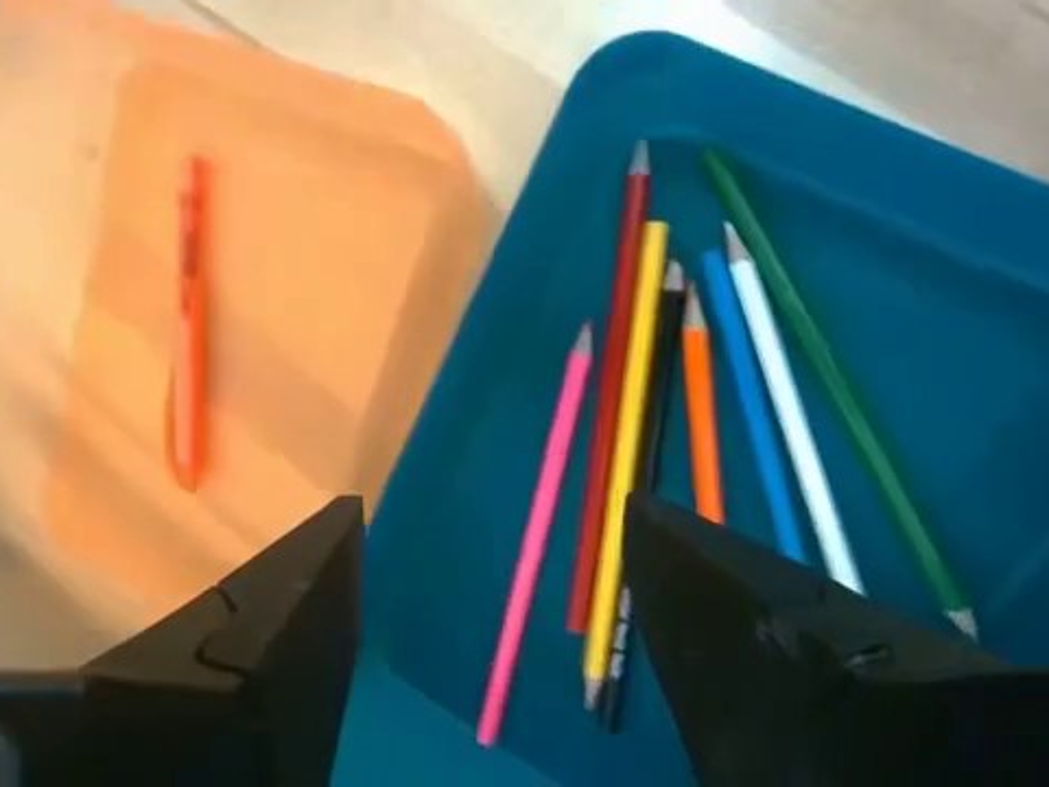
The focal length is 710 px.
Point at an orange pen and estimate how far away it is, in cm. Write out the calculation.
Location: (189, 353)
Opposite edges: (186, 167), (186, 488)
Size in pixels = 488 - 167 = 321 px
Real size ~ 13.7 cm
Distance from the camera = focal length * real size / size in pixels = 710 * 13.7 / 321 = 30.3 cm
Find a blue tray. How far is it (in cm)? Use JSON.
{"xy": [945, 254], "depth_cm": 20.5}
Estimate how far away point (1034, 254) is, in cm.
18.1
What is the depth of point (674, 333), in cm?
23.1
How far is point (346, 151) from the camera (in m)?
0.264
